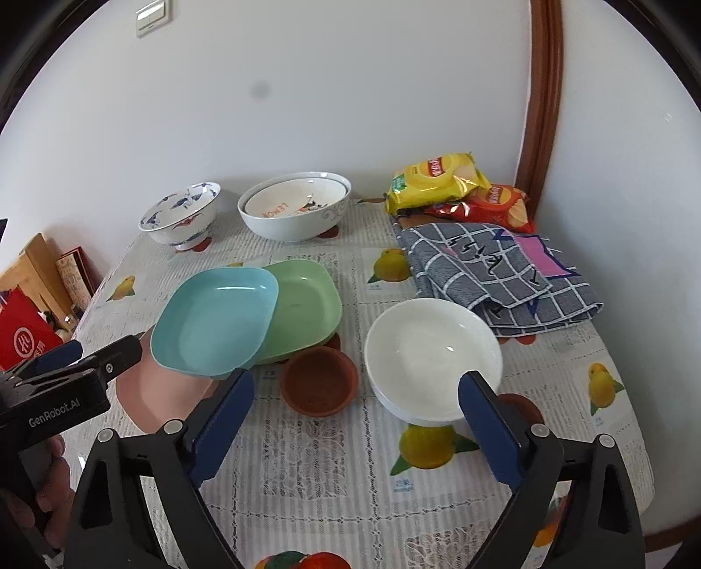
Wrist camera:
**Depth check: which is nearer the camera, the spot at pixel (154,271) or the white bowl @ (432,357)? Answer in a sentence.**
The spot at pixel (154,271) and the white bowl @ (432,357) differ in depth, and the closer of them is the white bowl @ (432,357).

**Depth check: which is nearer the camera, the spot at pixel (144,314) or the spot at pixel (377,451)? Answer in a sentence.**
The spot at pixel (144,314) and the spot at pixel (377,451) differ in depth, and the closer of them is the spot at pixel (377,451).

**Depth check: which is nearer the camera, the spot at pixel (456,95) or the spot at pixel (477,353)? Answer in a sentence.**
The spot at pixel (456,95) and the spot at pixel (477,353) differ in depth, and the closer of them is the spot at pixel (477,353).

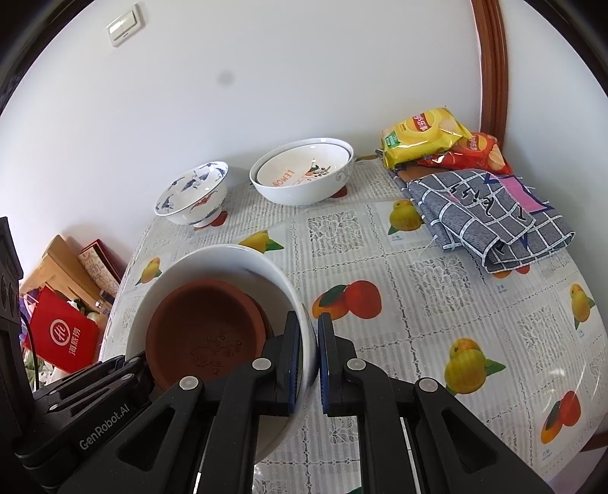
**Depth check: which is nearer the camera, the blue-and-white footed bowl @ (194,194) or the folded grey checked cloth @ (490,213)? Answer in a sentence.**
The blue-and-white footed bowl @ (194,194) and the folded grey checked cloth @ (490,213) differ in depth, and the closer of them is the folded grey checked cloth.

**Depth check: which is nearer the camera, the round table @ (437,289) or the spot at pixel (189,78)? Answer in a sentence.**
The round table @ (437,289) and the spot at pixel (189,78) differ in depth, and the closer of them is the round table @ (437,289).

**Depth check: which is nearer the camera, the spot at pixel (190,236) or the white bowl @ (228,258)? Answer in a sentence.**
The spot at pixel (190,236) and the white bowl @ (228,258) differ in depth, and the closer of them is the white bowl @ (228,258).

